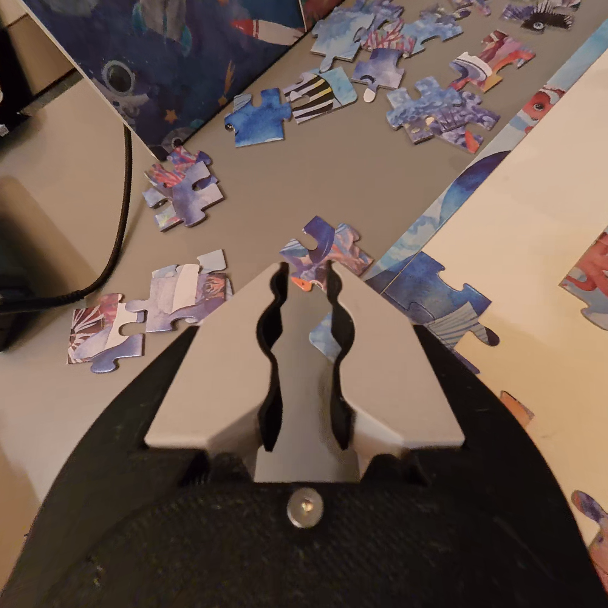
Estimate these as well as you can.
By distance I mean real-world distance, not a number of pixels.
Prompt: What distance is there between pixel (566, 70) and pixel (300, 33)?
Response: 18.6 cm

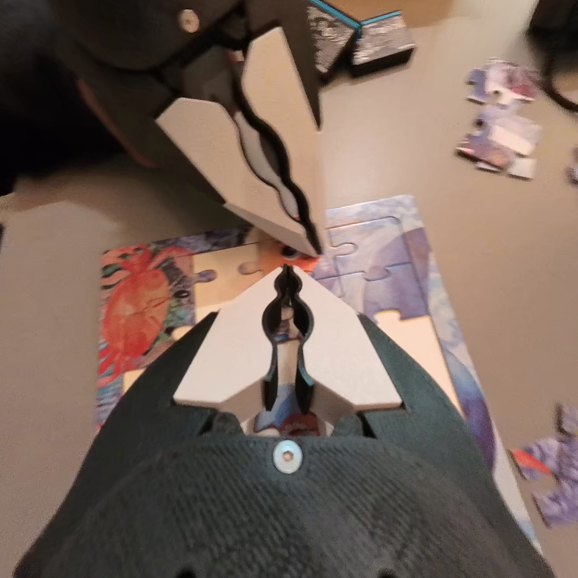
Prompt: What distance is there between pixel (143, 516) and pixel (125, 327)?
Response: 14.0 cm

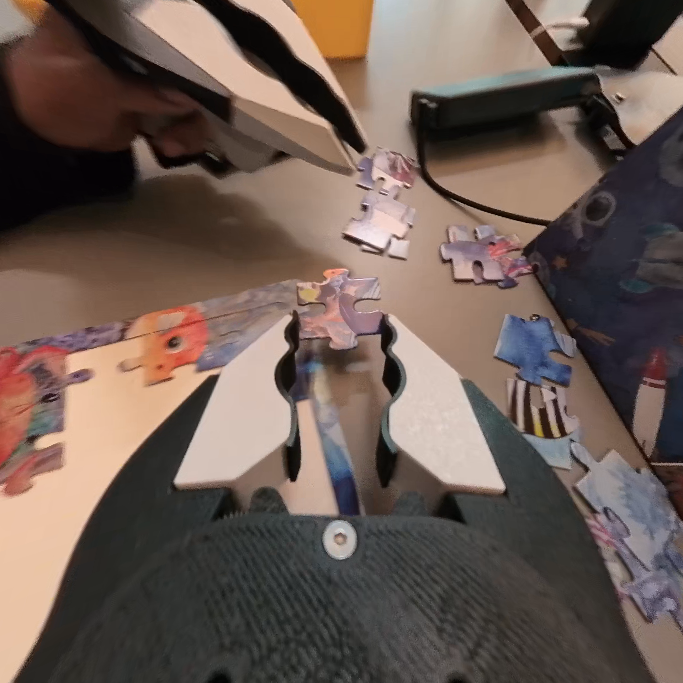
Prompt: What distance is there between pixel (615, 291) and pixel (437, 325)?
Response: 9.7 cm

